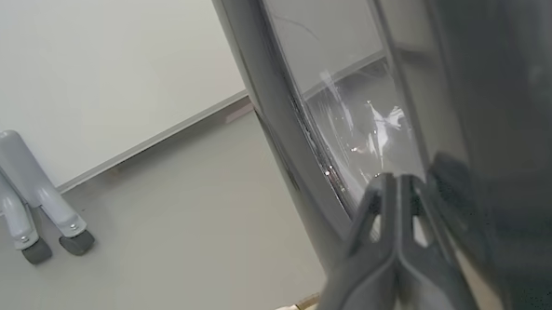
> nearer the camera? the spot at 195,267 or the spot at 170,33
the spot at 195,267
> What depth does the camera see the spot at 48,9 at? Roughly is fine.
96 centimetres
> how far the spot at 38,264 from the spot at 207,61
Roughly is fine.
53 centimetres
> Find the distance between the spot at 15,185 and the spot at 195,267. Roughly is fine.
46 centimetres
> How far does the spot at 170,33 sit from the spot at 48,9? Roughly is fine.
22 centimetres
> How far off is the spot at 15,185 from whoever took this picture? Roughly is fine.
106 centimetres
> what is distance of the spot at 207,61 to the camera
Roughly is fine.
107 centimetres
